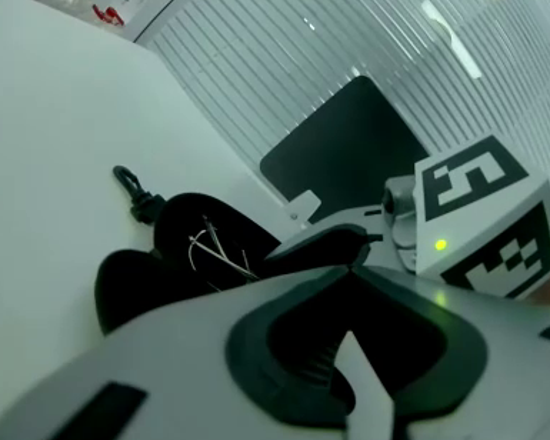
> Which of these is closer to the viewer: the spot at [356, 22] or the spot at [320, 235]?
the spot at [320, 235]
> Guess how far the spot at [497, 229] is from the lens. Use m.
0.051 meters
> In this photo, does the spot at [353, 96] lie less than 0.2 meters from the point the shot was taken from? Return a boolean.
false
